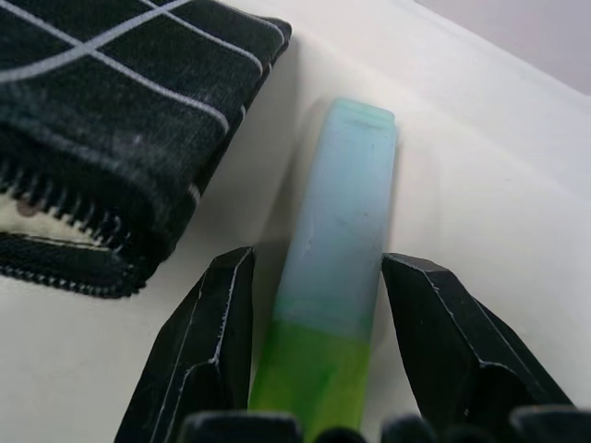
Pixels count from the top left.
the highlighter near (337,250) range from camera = 0.095 metres
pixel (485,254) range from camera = 0.125 metres
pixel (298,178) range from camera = 0.124 metres
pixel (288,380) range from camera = 0.083 metres
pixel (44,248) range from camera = 0.070 metres
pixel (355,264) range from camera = 0.095 metres
